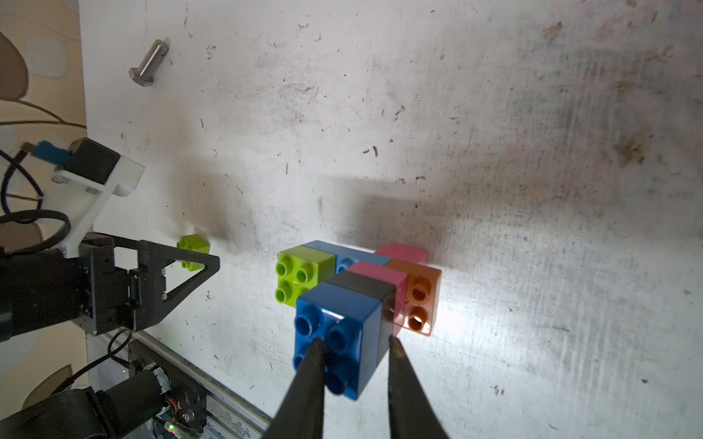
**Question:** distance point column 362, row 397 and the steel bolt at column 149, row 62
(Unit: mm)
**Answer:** 457 mm

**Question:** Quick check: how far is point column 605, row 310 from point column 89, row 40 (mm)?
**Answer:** 764 mm

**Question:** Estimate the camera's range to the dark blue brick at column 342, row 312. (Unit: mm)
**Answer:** 95 mm

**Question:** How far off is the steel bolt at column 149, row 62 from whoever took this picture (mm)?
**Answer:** 327 mm

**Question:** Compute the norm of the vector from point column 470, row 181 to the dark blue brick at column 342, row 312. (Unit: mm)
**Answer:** 132 mm

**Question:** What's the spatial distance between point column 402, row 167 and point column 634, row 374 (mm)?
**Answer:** 185 mm

